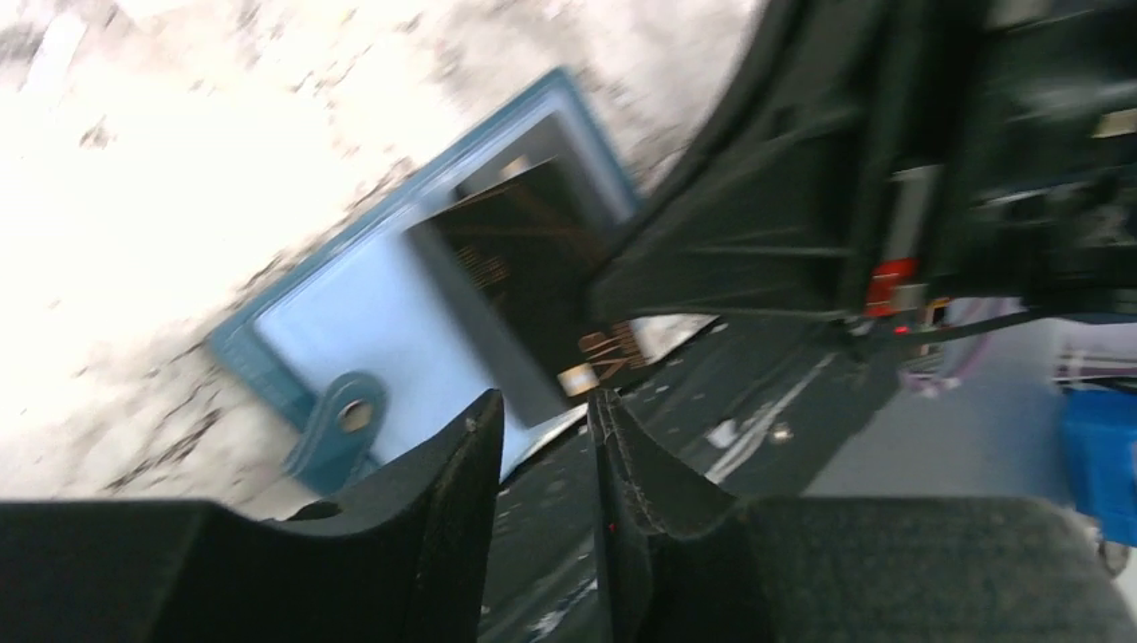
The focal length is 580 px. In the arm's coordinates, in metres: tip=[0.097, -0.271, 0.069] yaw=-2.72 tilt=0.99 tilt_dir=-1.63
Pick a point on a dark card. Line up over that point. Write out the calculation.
Dark card: pixel (523, 241)
Spot straight below the gripper: (447, 377)
Offset right in the picture ≈ 0.015 m
Offset up in the picture ≈ 0.045 m
Picture right, in the arm's axes = (cos(yaw), sin(yaw)) = (cos(-2.72), sin(-2.72)) = (-0.912, -0.409)
Picture up, in the arm's axes = (-sin(yaw), cos(yaw)) = (0.409, -0.912)
Move = offset right * picture right + offset up * picture up = 0.015 * (-0.912, -0.409) + 0.045 * (0.409, -0.912) = (0.005, -0.047) m
New position = tip + move = (0.097, -0.271) + (0.005, -0.047) = (0.102, -0.318) m
Length of the move = sqrt(0.005^2 + (-0.047)^2) = 0.047 m
Already lined up (within 0.02 m)? 0.047 >= 0.02, so no
